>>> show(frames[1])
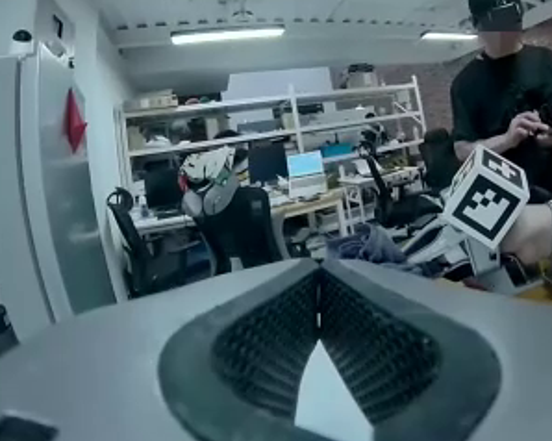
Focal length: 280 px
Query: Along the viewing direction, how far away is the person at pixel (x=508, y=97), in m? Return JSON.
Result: {"answer_m": 0.70}
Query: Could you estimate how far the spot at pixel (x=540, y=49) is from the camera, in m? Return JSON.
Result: {"answer_m": 0.61}
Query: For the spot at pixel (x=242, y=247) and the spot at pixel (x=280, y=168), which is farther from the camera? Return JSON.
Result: {"answer": "spot at pixel (x=280, y=168)"}
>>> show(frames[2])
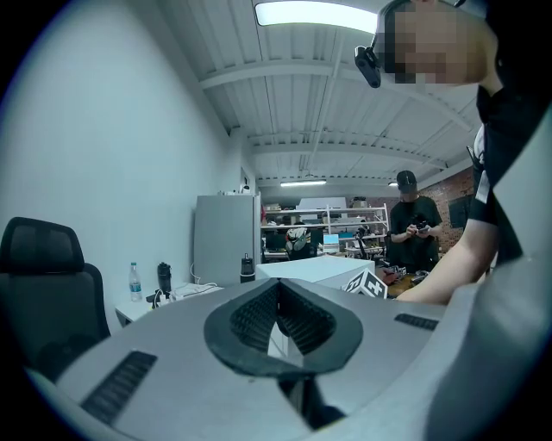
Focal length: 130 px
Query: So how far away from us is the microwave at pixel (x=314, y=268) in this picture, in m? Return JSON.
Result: {"answer_m": 0.49}
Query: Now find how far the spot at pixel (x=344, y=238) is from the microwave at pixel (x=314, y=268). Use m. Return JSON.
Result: {"answer_m": 3.40}
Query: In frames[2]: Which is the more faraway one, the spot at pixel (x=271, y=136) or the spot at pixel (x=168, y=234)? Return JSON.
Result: {"answer": "spot at pixel (x=271, y=136)"}
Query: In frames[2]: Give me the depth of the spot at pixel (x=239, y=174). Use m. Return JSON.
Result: {"answer_m": 1.74}
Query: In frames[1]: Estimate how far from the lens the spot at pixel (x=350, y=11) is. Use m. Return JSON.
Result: {"answer_m": 2.81}
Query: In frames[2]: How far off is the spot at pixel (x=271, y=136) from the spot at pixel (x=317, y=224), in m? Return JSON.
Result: {"answer_m": 2.53}
